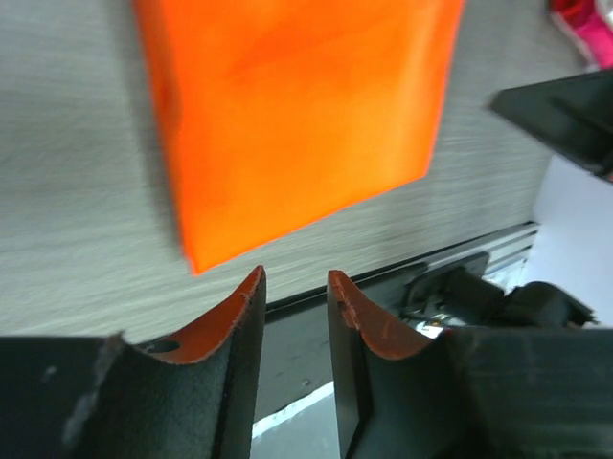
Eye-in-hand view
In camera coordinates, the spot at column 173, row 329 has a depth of 24.3 centimeters.
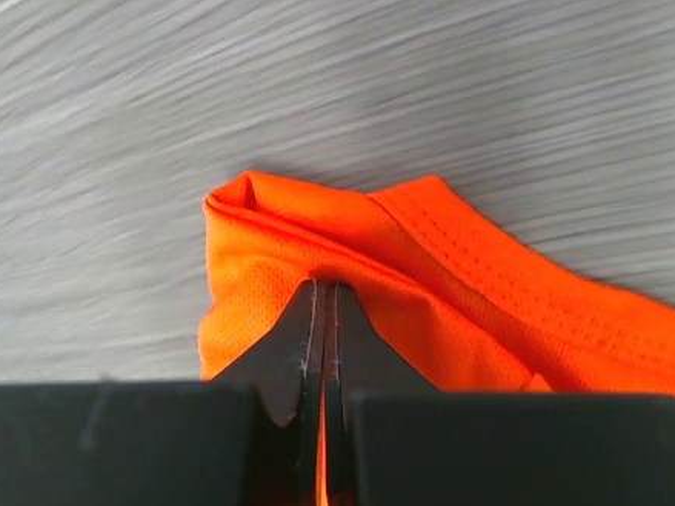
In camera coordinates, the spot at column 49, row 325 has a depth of 20.0 centimeters.
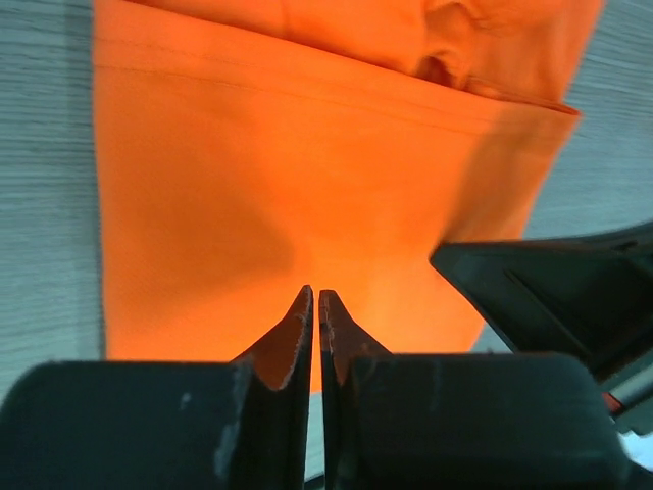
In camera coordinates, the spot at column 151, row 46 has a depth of 11.8 centimeters.
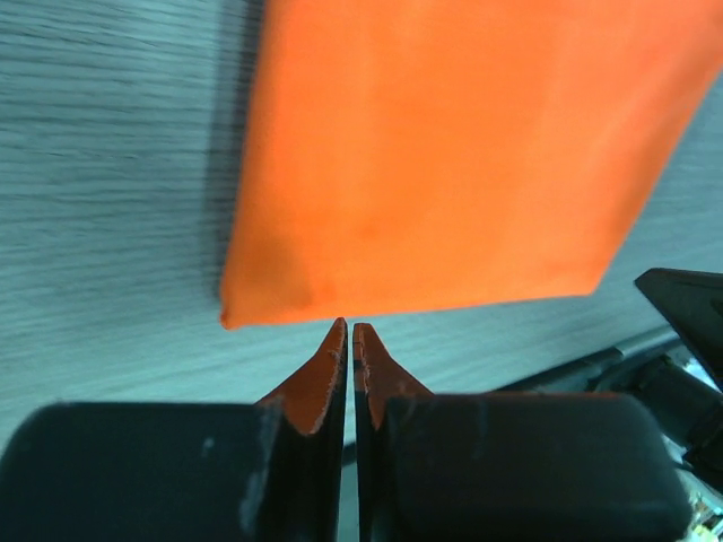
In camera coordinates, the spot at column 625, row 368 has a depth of 39.7 centimeters.
